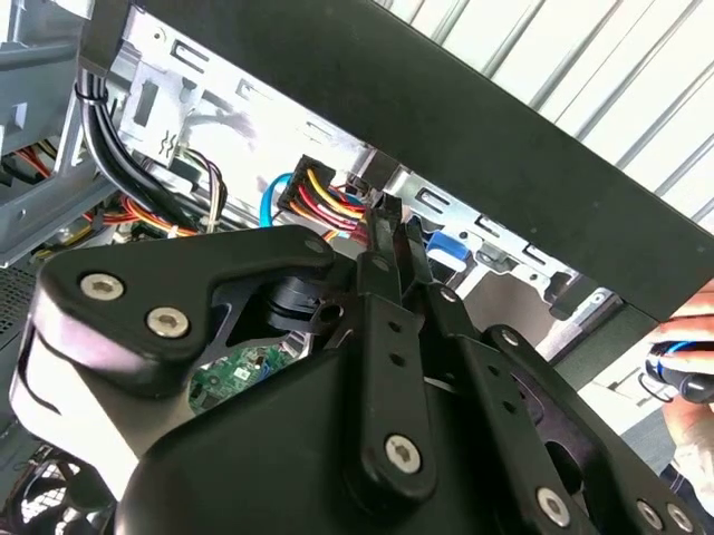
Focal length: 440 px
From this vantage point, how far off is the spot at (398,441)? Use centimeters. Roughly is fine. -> 7 cm
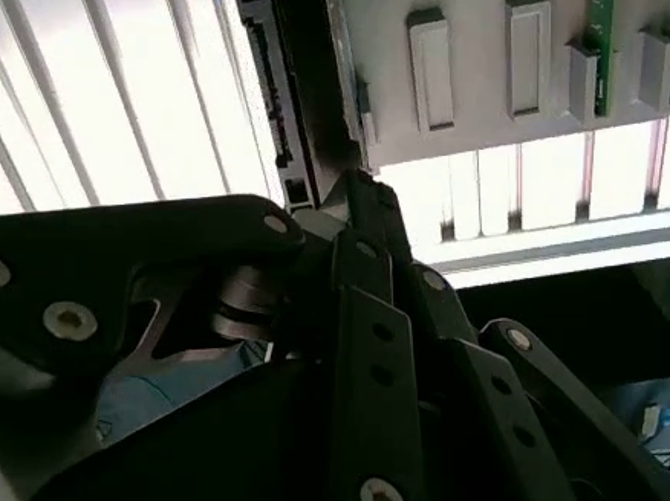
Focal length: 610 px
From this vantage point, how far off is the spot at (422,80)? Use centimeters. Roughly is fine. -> 30 cm
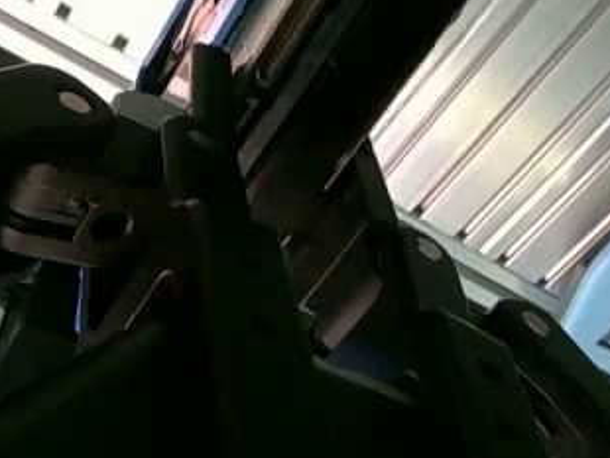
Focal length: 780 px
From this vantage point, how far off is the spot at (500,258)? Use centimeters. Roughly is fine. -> 59 cm
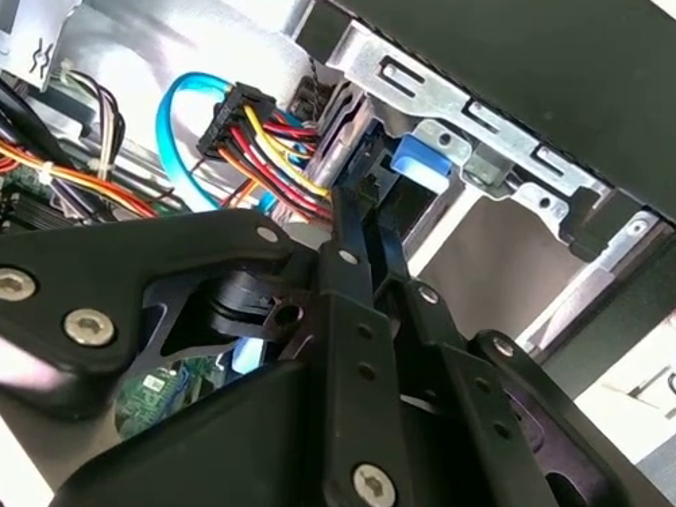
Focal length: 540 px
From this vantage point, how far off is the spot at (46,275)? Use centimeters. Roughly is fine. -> 7 cm
